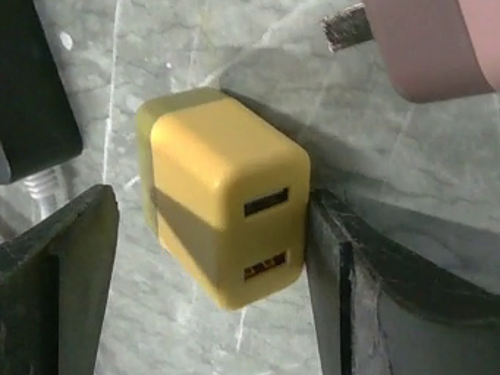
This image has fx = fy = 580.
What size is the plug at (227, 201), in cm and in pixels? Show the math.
True size ~ 5.5 cm
Edge pixels: (218, 90), (237, 308)
Size in the image = sqrt((237 - 218)**2 + (308 - 90)**2) = 219 px
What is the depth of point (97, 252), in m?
0.131
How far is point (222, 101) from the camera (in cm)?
14.9
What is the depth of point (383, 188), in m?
0.136
